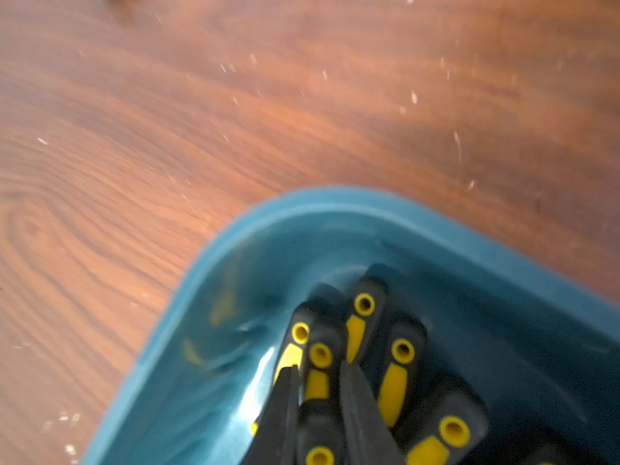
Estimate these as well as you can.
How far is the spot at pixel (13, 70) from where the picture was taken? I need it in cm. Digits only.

22.8

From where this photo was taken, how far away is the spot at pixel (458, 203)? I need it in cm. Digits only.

12.3

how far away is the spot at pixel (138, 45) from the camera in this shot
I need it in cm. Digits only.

19.0

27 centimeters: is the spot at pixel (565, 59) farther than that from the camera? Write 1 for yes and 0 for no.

0

